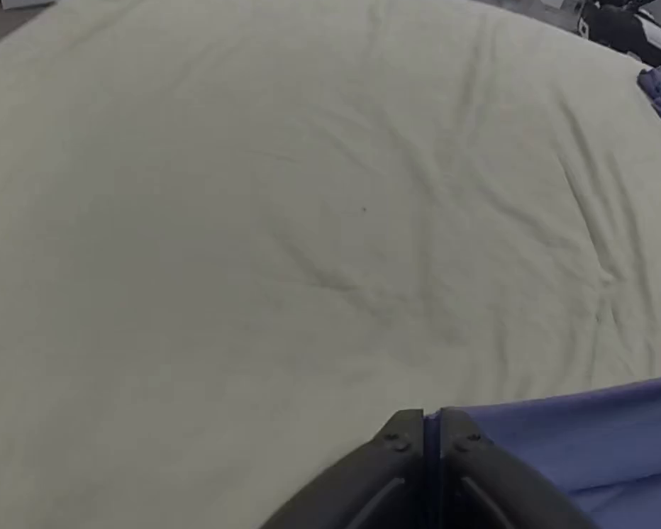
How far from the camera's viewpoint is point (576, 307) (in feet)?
0.870

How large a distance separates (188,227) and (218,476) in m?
0.169

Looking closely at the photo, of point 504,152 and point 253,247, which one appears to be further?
point 504,152

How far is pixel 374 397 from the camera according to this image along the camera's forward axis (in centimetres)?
22.3

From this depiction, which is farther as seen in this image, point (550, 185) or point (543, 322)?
point (550, 185)

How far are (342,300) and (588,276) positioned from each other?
204mm

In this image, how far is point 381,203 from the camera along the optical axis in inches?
12.33

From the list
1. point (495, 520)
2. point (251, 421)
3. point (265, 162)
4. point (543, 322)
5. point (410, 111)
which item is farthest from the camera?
point (410, 111)

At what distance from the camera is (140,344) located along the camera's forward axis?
0.231 meters

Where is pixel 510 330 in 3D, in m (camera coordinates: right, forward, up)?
(0.120, 0.252, -0.047)

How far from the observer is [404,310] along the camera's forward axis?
259mm

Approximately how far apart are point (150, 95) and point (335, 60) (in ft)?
0.724

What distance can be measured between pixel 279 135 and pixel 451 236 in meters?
0.178

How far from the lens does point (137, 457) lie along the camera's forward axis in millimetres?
193

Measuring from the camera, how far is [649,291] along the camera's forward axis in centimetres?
27.8

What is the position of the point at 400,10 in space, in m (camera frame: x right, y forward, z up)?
(0.099, 0.594, 0.436)

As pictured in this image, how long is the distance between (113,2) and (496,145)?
679 mm

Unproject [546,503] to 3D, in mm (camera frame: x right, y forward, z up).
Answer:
(38, 60, -47)

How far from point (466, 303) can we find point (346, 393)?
10.5 cm

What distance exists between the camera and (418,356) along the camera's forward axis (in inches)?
9.45

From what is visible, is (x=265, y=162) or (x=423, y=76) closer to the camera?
(x=265, y=162)

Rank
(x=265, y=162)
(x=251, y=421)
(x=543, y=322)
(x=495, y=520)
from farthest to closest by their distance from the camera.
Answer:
(x=265, y=162) → (x=543, y=322) → (x=251, y=421) → (x=495, y=520)

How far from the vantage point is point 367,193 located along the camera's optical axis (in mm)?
319
